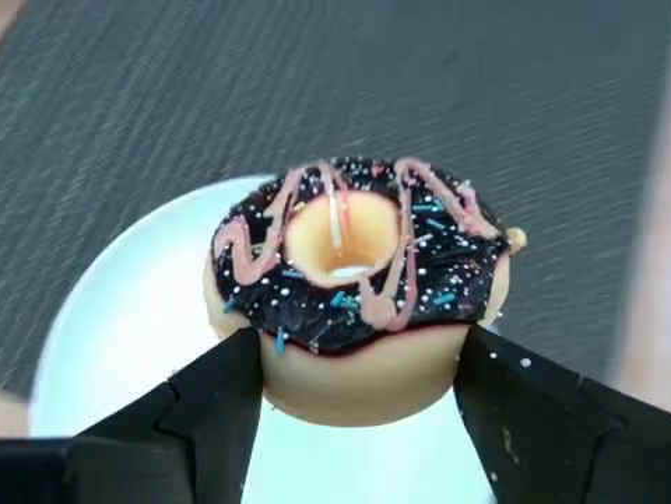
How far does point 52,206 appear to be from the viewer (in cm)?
21.2

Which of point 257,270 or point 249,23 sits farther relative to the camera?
point 249,23

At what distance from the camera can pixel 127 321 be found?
192mm

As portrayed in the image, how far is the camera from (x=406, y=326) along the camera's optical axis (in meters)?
0.093

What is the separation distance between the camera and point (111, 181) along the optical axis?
0.220 m

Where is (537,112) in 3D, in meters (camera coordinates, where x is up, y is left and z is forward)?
(0.085, -0.123, 0.284)

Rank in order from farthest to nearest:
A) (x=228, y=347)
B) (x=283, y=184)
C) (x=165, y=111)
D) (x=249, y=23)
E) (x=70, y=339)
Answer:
(x=249, y=23) > (x=165, y=111) > (x=70, y=339) > (x=283, y=184) > (x=228, y=347)

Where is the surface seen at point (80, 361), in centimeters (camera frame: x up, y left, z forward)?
(-4.5, 10.6, 18.0)

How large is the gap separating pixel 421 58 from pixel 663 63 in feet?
0.568

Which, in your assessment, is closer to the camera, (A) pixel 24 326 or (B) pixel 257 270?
(B) pixel 257 270

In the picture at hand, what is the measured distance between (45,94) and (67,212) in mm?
65

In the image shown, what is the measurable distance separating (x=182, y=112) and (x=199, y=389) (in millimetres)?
200

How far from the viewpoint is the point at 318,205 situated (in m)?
0.112

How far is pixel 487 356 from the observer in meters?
0.087

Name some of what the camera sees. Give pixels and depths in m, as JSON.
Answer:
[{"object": "donut", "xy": [352, 286], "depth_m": 0.098}]

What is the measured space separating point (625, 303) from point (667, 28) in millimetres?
200

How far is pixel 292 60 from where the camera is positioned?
257 millimetres

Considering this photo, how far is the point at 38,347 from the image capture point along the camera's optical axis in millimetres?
196
